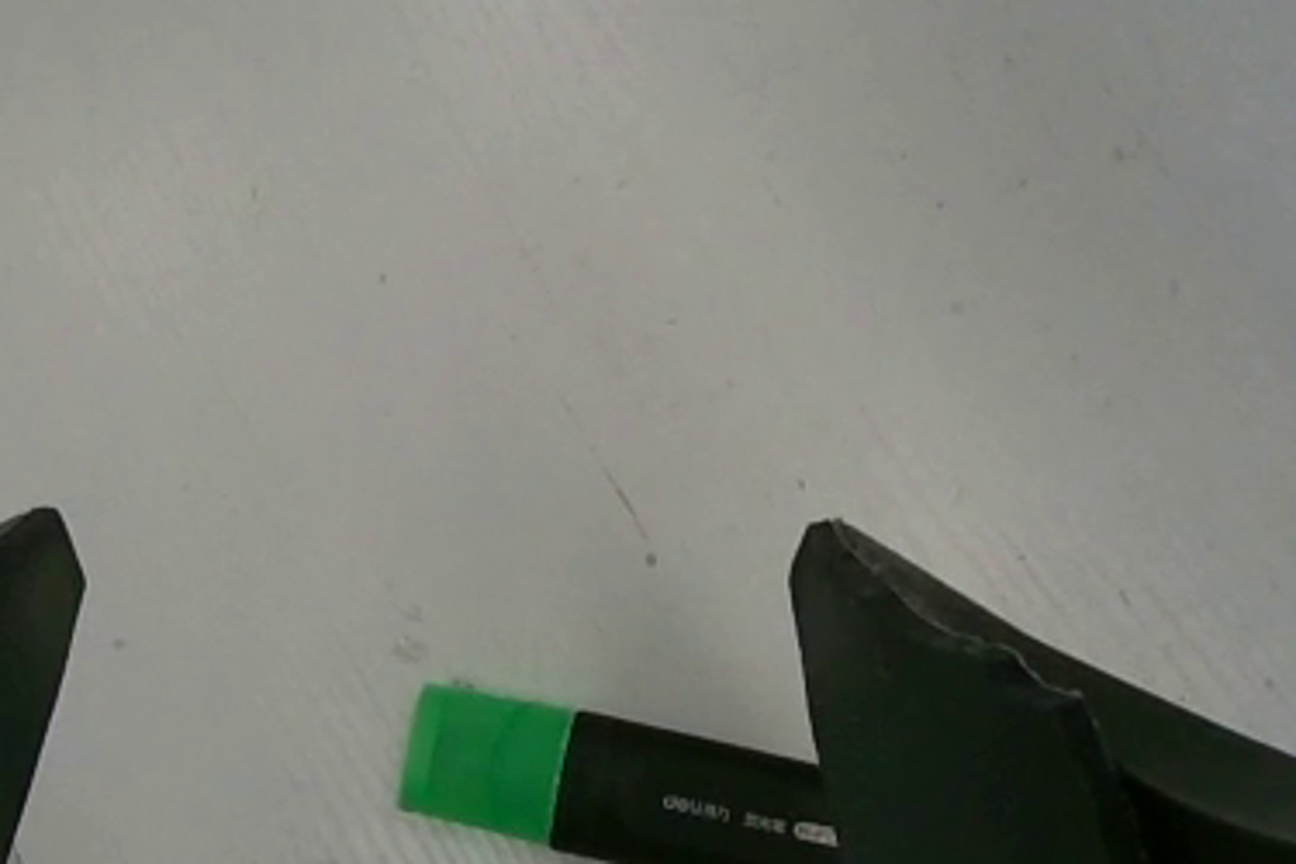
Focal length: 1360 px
In reality, the green cap at x=482, y=765 is 30 mm wide.
